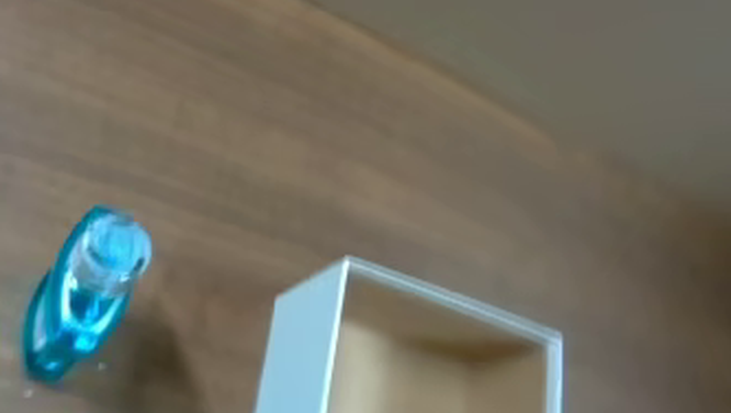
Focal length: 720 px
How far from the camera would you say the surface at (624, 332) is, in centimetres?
71.6 centimetres
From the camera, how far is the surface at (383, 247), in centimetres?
60.1 centimetres
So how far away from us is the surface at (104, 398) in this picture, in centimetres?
44.0 centimetres
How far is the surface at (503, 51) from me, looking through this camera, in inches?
26.8 inches
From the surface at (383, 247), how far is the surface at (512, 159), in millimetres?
190 millimetres
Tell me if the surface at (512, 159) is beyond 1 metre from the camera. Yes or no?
No
